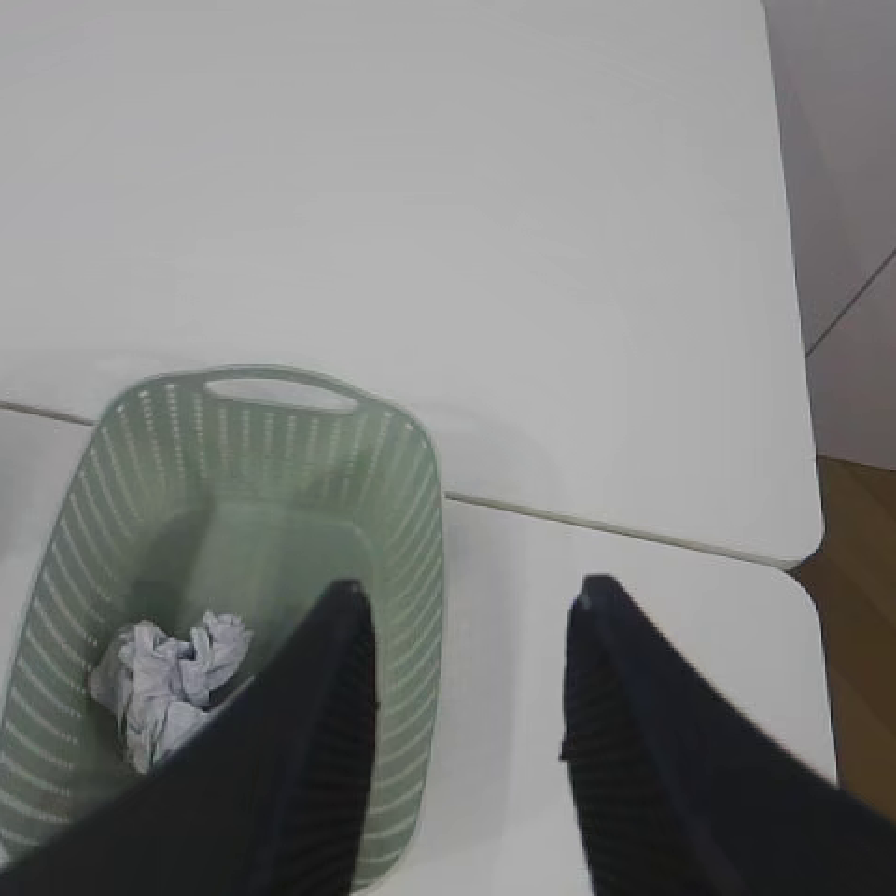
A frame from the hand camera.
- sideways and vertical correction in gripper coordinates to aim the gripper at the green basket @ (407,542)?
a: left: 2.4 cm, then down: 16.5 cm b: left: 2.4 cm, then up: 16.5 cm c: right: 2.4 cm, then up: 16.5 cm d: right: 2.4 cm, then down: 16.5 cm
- a: left: 2.4 cm, then down: 16.5 cm
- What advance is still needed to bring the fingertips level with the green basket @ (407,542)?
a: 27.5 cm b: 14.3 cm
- a: 27.5 cm
